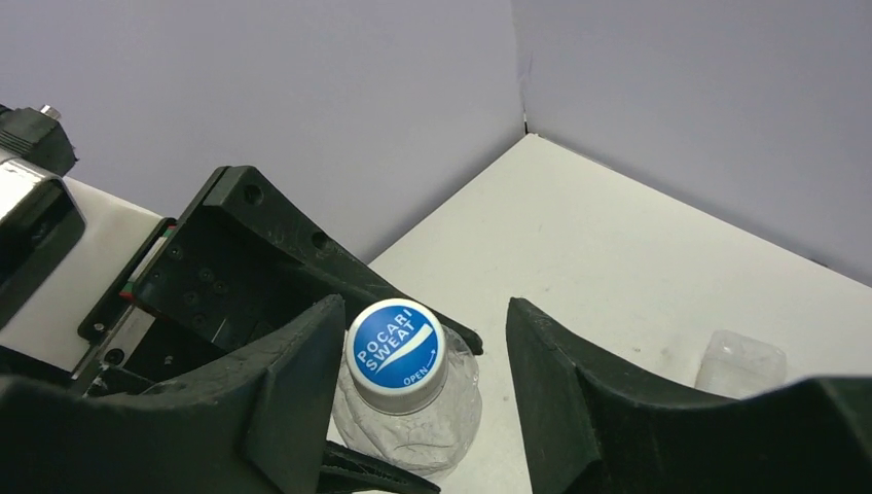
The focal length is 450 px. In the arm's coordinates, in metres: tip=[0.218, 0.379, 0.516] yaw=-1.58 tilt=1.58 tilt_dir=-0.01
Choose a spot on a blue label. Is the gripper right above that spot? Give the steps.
Blue label: pixel (395, 339)
Where the gripper would land: (444, 345)
Offset right in the image ≈ -0.006 m
Offset up in the image ≈ -0.018 m
Image right, in the arm's axes = (cos(yaw), sin(yaw)) = (cos(-1.58), sin(-1.58)) = (-0.009, -1.000)
Image up, in the arm's axes = (-sin(yaw), cos(yaw)) = (1.000, -0.009)
Move = offset right * image right + offset up * image up = -0.006 * (-0.009, -1.000) + (-0.018) * (1.000, -0.009) = (-0.018, 0.006) m
Target = tip + move = (0.218, 0.379) + (-0.018, 0.006) = (0.200, 0.385) m
Distance to move = sqrt((-0.018)^2 + 0.006^2) = 0.019 m
Lined up (within 0.02 m)? 0.019 < 0.02, so yes
